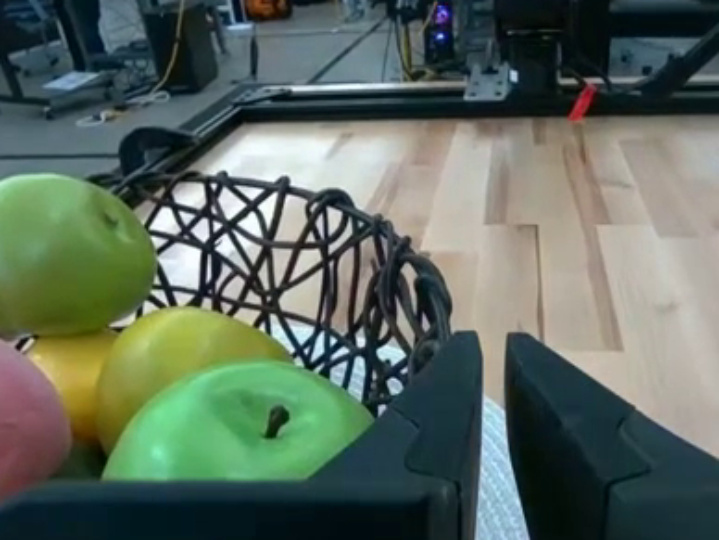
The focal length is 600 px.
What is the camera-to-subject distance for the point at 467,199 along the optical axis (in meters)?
0.530

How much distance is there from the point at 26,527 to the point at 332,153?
63.8 centimetres

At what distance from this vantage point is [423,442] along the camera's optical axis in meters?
0.066

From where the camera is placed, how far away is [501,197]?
0.526 meters

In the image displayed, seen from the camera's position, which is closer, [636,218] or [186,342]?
[186,342]

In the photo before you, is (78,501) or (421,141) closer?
(78,501)

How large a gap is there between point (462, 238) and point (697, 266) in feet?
0.575

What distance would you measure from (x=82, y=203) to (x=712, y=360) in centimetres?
34.0

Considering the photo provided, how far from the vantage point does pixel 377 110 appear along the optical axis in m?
0.755

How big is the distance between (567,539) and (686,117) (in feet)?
2.375

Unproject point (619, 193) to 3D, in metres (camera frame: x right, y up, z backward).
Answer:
(0.231, 0.067, -0.506)

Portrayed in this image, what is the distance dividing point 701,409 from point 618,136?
16.24 inches

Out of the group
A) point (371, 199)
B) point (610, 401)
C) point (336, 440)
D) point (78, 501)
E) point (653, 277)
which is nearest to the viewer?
point (78, 501)

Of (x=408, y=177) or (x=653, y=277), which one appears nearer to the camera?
(x=653, y=277)

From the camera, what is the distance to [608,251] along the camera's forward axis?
43.0cm

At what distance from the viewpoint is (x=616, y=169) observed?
1.815 ft

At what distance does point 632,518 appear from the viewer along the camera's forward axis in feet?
0.163

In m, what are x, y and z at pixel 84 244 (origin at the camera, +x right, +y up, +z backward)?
(-0.121, 0.012, -0.285)

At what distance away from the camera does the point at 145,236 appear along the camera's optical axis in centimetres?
31.7

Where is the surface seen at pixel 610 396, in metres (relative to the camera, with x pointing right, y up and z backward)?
(0.032, -0.016, -0.074)

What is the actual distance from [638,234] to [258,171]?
381mm

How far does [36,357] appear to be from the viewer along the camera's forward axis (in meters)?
0.293

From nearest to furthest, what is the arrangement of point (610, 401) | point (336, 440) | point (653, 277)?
point (610, 401), point (336, 440), point (653, 277)
